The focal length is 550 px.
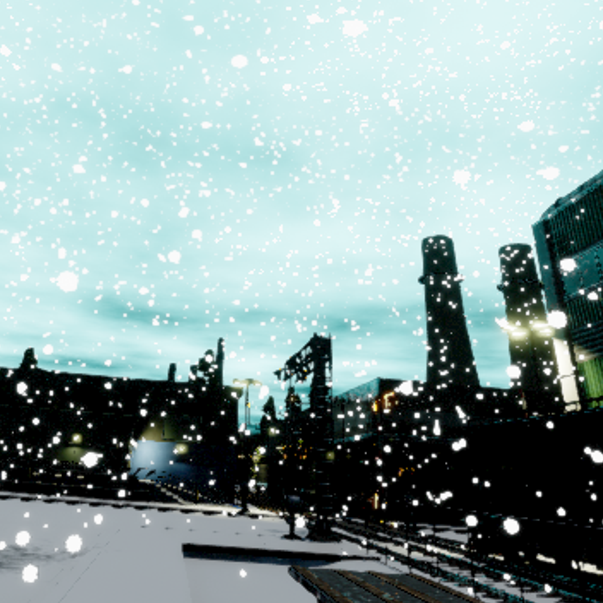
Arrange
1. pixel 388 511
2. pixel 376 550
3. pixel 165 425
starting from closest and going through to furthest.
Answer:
pixel 376 550 → pixel 388 511 → pixel 165 425

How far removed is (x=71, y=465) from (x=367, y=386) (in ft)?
87.5

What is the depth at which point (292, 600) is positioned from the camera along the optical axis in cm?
1574

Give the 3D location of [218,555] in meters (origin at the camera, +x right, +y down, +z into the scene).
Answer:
(-3.49, 9.63, 22.52)

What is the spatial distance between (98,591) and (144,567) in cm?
353

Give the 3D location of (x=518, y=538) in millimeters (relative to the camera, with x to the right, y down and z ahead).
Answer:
(7223, 8070, 22294)

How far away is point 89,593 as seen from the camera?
37.7ft

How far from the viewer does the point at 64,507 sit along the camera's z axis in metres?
35.3

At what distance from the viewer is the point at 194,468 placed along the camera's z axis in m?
55.5

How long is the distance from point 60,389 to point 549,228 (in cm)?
4582

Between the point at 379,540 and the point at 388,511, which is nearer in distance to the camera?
the point at 379,540

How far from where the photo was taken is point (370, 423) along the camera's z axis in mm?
52546

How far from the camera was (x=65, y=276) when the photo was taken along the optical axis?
248 centimetres

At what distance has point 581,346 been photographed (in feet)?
88.3

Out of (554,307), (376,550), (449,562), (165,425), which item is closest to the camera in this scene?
(449,562)

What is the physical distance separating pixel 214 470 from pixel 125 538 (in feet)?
118

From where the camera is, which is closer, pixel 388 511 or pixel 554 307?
pixel 554 307

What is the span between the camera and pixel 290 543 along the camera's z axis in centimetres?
2438

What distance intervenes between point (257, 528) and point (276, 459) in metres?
34.1

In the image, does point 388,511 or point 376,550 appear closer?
point 376,550

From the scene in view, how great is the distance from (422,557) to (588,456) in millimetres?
8482

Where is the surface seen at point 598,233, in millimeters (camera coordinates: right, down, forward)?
(12396, -3166, 25904)

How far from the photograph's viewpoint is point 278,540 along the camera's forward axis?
2524 centimetres
